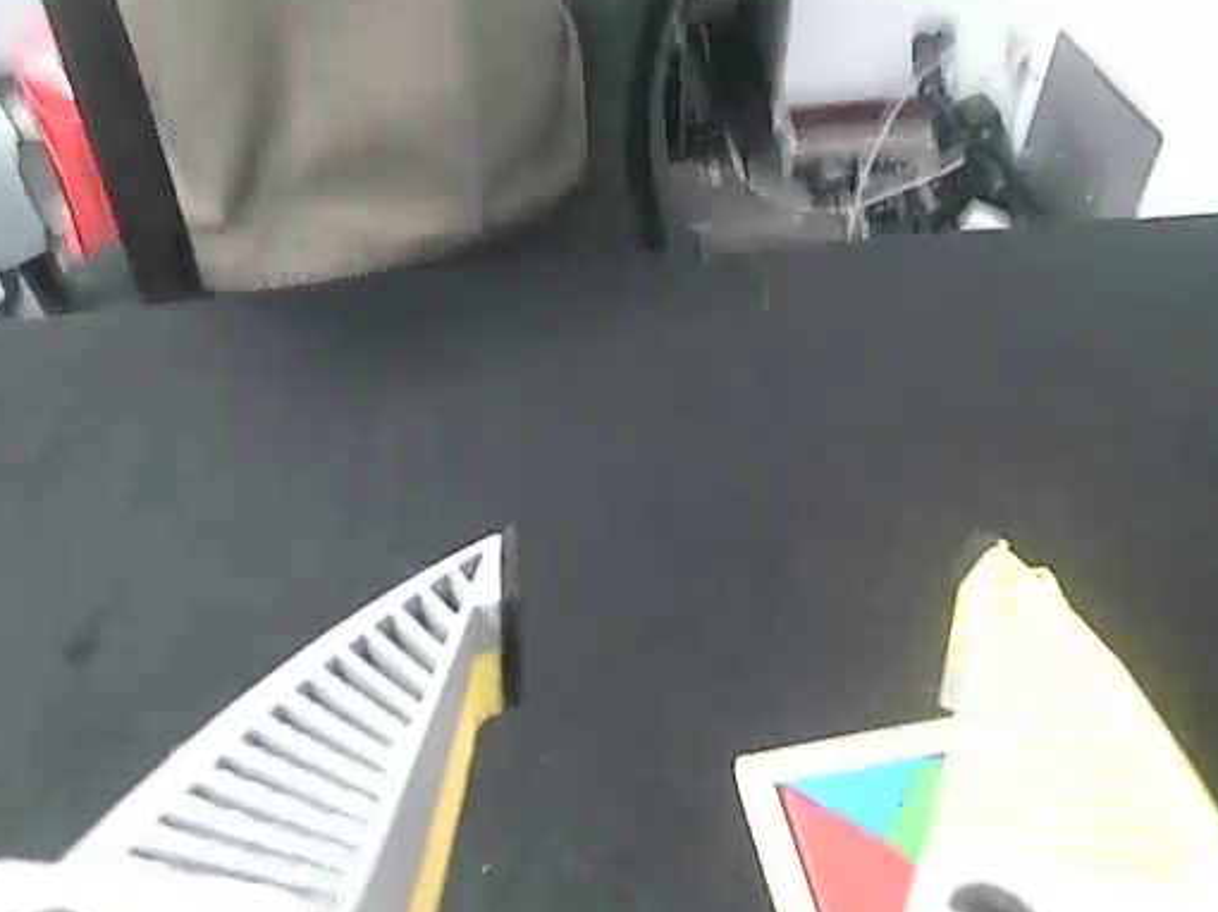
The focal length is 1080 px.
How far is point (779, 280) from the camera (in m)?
0.53
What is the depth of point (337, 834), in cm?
8.6
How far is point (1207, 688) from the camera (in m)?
0.37
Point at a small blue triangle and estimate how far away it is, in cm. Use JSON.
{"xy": [865, 793], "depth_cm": 35.0}
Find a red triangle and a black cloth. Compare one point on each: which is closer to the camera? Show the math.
Red triangle: at (860, 874), depth ≈ 33.3 cm
Black cloth: at (101, 516), depth ≈ 45.6 cm
Depths: 33.3 < 45.6
Closer to the camera: red triangle
